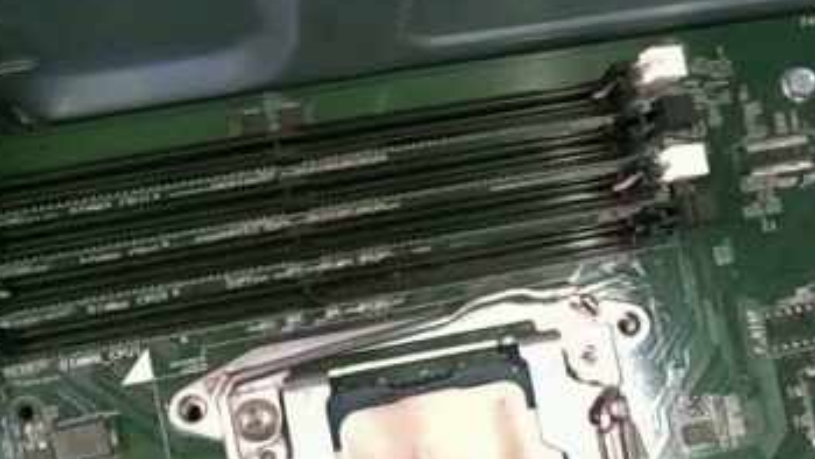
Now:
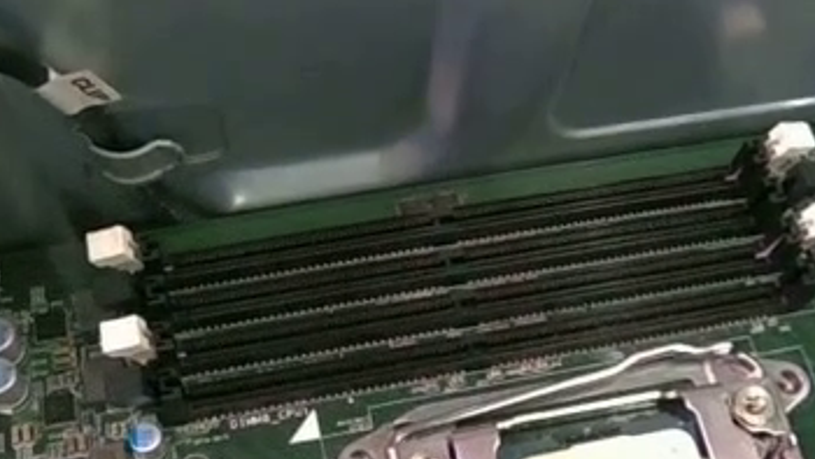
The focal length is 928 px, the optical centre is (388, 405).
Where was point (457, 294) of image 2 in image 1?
[296, 229]
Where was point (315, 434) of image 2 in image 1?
[148, 375]
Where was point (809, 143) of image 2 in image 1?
[679, 71]
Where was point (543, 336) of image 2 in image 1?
[385, 274]
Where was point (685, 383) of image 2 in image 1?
[525, 326]
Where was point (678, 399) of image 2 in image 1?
[514, 346]
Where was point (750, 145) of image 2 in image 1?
[620, 66]
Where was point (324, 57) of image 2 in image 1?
out of view
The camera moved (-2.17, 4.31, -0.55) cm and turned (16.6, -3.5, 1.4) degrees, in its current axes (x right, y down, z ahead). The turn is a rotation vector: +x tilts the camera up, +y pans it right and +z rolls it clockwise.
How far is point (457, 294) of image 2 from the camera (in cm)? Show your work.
Same point in image 1: (296, 229)
Lens distortion: small
Without the rotation = (296, 229) rotated by (-16.6, 3.5, -1.4) degrees = (353, 502)
Parallax in y = 502 - 294 = 208 px
Pixels from centre = 502 - 405 = 97 px
Depth = (focal length × move down - pixels from centre × move ahead) / parallax = (928 × 4.31 - 97 × (-0.55)) / 208 = (3999.68 - (-53.35)) / 208 = 4053.03 / 208 = 19.5 cm
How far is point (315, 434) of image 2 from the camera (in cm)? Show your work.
Same point in image 1: (148, 375)
Lens distortion: small
Without the rotation = (148, 375) rotated by (-16.6, 3.5, -1.4) degrees = (204, 653)
Parallax in y = 653 - 434 = 219 px
Pixels from centre = 653 - 405 = 248 px
Depth = (focal length × move down - pixels from centre × move ahead) / parallax = (928 × 4.31 - 248 × (-0.55)) / 219 = (3999.68 - (-136.4)) / 219 = 4136.08 / 219 = 18.9 cm
